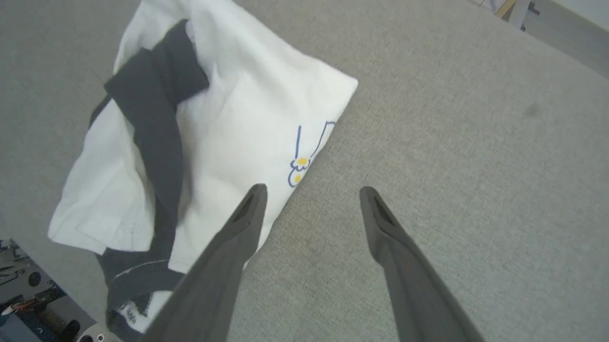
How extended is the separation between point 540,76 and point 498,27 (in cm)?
6.5

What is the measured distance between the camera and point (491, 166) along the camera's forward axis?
198 millimetres

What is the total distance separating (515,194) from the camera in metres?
0.192

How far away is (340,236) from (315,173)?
55mm

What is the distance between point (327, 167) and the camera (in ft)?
0.655

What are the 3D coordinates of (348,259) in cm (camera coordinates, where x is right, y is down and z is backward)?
(3.4, 6.8, -17.9)

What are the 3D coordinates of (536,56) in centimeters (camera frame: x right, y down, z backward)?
(23.2, -11.4, -22.0)

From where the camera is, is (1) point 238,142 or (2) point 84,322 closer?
(1) point 238,142

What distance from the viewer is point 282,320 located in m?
0.169

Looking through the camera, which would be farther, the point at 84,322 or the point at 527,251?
the point at 84,322

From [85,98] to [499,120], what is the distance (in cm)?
37.3

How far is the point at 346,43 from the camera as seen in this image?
22.5cm

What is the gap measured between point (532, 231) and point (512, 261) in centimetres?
3.2

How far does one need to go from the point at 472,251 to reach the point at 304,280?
13.5cm

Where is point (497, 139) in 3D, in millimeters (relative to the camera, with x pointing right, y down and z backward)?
(173, -28, -204)

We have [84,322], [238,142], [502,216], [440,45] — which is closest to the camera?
[238,142]

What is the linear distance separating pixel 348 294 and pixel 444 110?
0.586 feet

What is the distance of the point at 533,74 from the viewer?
0.707ft

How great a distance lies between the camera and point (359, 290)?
173 millimetres

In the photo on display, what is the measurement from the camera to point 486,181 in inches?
7.68

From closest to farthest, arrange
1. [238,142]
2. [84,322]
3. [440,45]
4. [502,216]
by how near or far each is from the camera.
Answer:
[238,142], [502,216], [440,45], [84,322]

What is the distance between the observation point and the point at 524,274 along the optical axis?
179 millimetres
